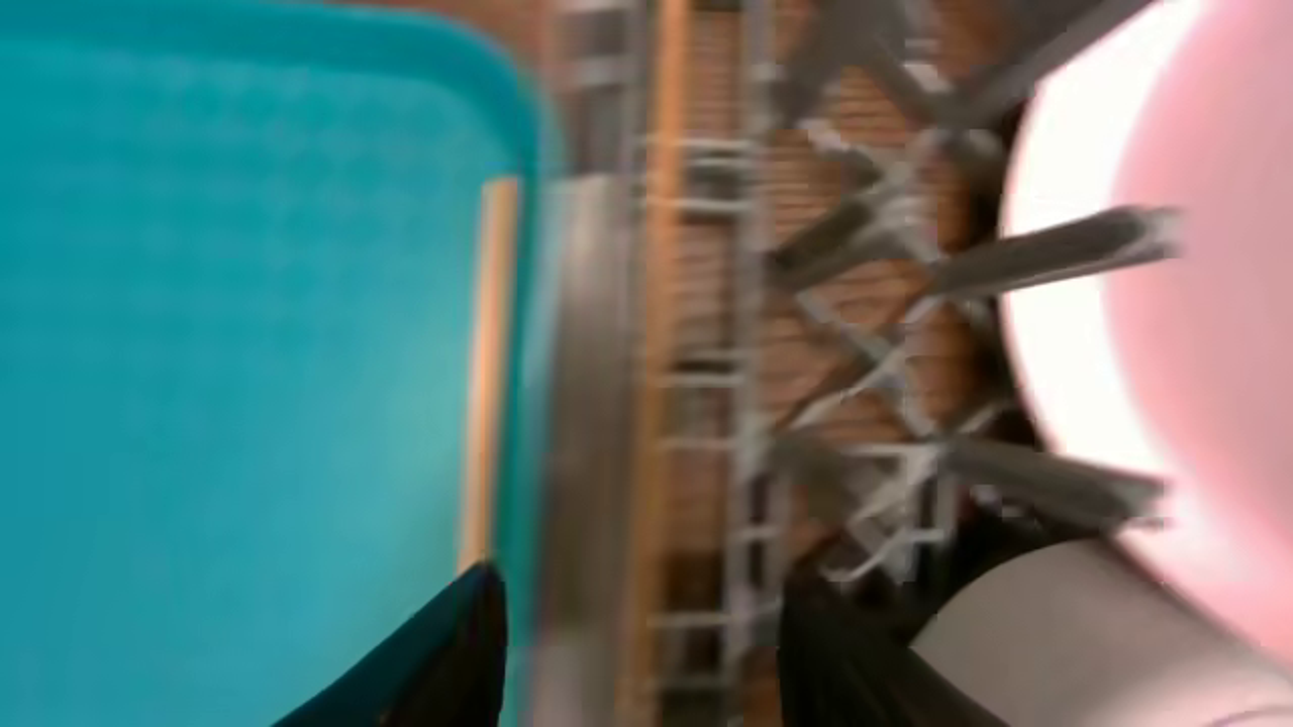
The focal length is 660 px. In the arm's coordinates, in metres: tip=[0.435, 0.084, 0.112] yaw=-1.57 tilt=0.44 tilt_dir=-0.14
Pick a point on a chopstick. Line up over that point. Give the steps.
Chopstick: pixel (485, 364)
Where the gripper would land: (620, 482)
Offset right in the image ≈ -0.042 m
Offset up in the image ≈ 0.034 m
Image right, in the arm's axes = (cos(yaw), sin(yaw)) = (cos(-1.57), sin(-1.57)) = (0.001, -1.000)
Image up, in the arm's axes = (-sin(yaw), cos(yaw)) = (1.000, 0.001)
Move = offset right * image right + offset up * image up = -0.042 * (0.001, -1.000) + 0.034 * (1.000, 0.001) = (0.034, 0.042) m
Target = tip + move = (0.435, 0.084) + (0.034, 0.042) = (0.469, 0.126) m
Length of the move = sqrt(0.034^2 + 0.042^2) = 0.054 m
Already lined up (within 0.02 m)? 0.054 >= 0.02, so no
